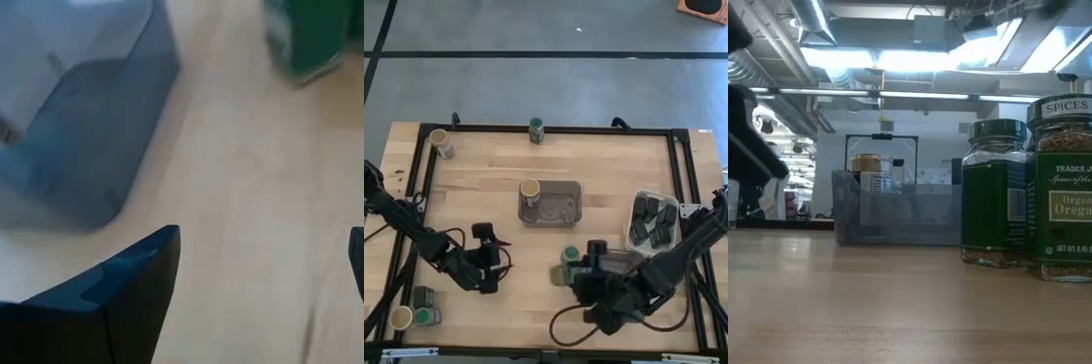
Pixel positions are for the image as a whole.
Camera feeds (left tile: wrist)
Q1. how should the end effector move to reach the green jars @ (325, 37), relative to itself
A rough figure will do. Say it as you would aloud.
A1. Two inches right, then three inches up, then six inches forward.

